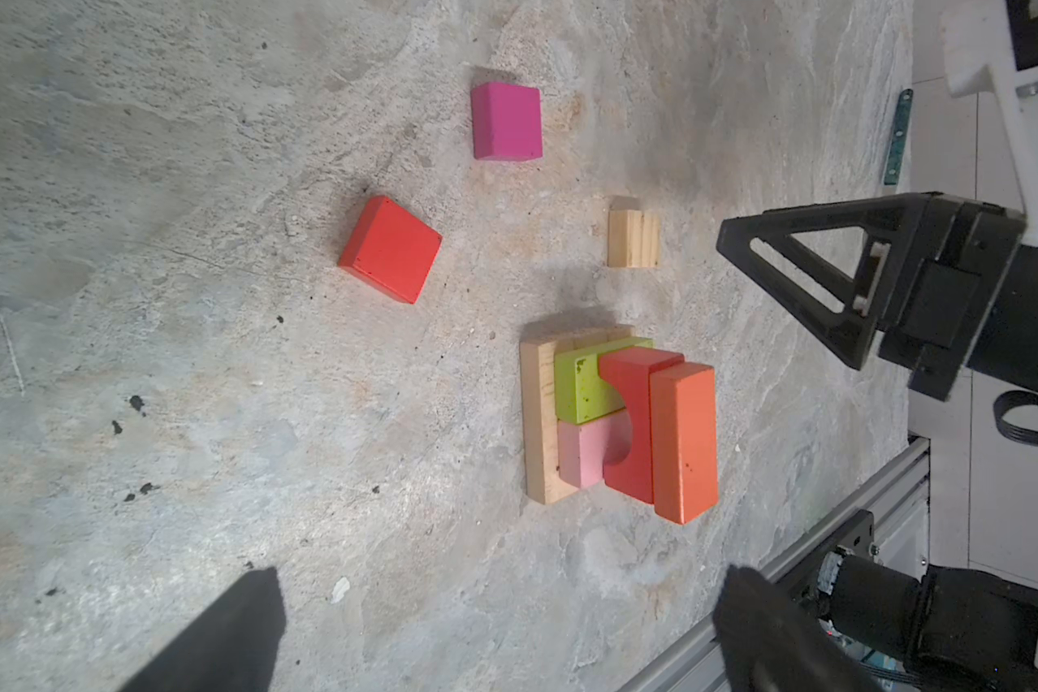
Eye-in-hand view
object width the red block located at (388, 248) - 0.033 m
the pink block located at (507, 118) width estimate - 0.032 m
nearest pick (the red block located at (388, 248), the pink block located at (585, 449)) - the red block
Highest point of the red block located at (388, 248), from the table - 0.015 m
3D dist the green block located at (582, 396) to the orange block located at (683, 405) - 0.047 m
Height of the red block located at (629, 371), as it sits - 0.058 m
